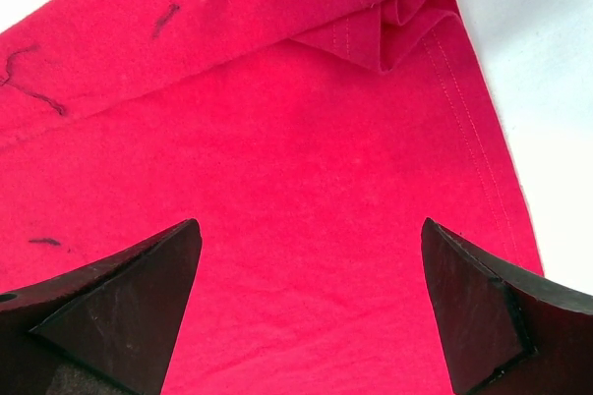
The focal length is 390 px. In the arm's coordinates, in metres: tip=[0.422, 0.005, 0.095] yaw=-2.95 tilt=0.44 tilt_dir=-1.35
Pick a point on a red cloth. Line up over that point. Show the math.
Red cloth: at (287, 98)
Spot straight below the gripper: (316, 157)
Offset right in the picture ≈ -0.015 m
Offset up in the picture ≈ 0.034 m
Picture right, in the arm's axes = (cos(yaw), sin(yaw)) = (cos(-2.95), sin(-2.95)) = (-0.982, -0.190)
Picture up, in the arm's axes = (-sin(yaw), cos(yaw)) = (0.190, -0.982)
Move = offset right × picture right + offset up × picture up = -0.015 × (-0.982, -0.190) + 0.034 × (0.190, -0.982) = (0.021, -0.031) m
New position = tip + move = (0.422, 0.005) + (0.021, -0.031) = (0.443, -0.026) m
Length of the move = √(0.021² + (-0.031)²) = 0.037 m
Lined up already (within 0.02 m)? 0.037 ≥ 0.02, so no
